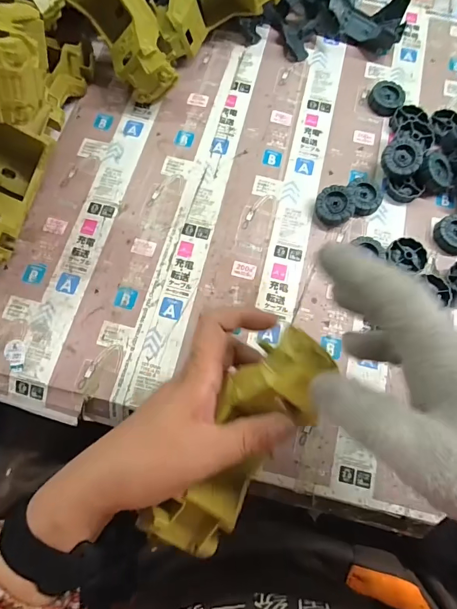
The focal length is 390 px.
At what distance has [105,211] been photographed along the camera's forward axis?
404 mm

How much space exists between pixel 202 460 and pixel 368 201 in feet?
1.02

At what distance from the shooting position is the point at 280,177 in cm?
42.0

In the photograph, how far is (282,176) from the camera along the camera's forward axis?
0.42m

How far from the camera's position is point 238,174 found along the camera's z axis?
16.48 inches

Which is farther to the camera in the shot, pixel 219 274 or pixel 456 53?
pixel 456 53

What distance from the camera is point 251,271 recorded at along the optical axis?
38.7 centimetres

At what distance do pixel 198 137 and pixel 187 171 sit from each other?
4.5 cm

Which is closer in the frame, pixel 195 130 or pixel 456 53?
pixel 195 130

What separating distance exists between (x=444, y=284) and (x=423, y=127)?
0.574ft

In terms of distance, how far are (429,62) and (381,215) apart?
0.23m

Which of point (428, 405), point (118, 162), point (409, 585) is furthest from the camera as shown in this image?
point (118, 162)

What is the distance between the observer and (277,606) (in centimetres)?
26.6

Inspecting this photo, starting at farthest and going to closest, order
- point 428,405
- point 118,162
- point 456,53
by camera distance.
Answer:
point 456,53 → point 118,162 → point 428,405

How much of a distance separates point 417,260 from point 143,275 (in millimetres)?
272

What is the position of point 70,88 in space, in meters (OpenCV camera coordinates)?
(-0.168, -0.230, 0.415)

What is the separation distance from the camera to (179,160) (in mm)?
422

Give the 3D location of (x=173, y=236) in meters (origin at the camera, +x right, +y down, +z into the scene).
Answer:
(-0.055, -0.068, 0.394)

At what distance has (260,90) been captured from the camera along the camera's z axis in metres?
0.45

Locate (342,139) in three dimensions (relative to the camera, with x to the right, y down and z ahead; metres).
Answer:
(0.128, -0.185, 0.437)

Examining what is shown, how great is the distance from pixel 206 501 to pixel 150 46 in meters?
0.41

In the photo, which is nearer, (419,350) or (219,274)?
(419,350)

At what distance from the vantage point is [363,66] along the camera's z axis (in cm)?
47.0
